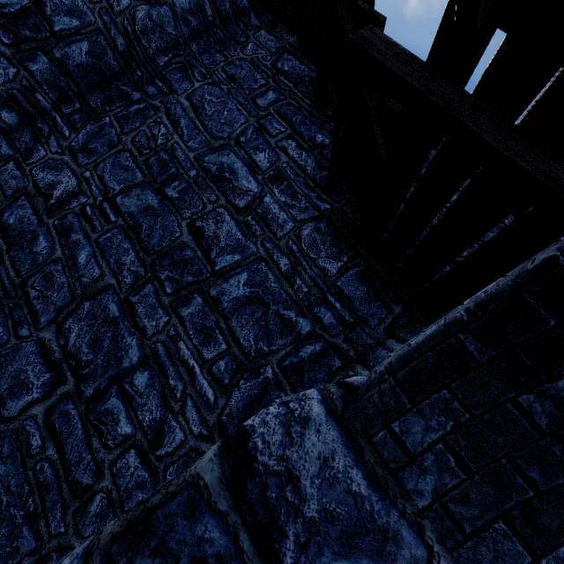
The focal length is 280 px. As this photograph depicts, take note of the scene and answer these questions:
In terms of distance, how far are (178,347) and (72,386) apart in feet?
4.03

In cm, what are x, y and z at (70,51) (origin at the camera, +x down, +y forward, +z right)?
(-345, 422, -316)

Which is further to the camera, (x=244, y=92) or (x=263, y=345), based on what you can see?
(x=244, y=92)

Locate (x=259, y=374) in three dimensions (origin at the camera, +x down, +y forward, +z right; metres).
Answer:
(0.99, 3.03, -0.24)

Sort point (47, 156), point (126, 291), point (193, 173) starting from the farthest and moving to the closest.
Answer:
1. point (47, 156)
2. point (193, 173)
3. point (126, 291)

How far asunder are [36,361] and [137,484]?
6.05 feet

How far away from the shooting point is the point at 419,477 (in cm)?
126

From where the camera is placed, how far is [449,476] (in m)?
1.25

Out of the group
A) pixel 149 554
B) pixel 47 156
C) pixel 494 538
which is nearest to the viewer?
pixel 494 538

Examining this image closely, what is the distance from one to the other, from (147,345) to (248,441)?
2.28m

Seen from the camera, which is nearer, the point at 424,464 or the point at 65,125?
the point at 424,464

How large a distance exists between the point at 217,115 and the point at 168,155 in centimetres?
99

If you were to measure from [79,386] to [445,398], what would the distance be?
3562 mm

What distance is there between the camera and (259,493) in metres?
1.30

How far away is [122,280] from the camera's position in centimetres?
353

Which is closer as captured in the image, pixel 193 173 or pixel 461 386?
pixel 461 386

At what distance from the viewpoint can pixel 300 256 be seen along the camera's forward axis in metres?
3.46

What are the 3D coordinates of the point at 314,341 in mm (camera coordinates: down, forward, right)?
(654, 3102, 354)

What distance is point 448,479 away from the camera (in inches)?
48.9

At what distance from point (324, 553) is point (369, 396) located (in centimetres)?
68

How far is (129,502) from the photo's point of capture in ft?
8.83

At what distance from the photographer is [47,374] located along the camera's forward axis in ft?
10.5

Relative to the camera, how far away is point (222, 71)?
4699mm
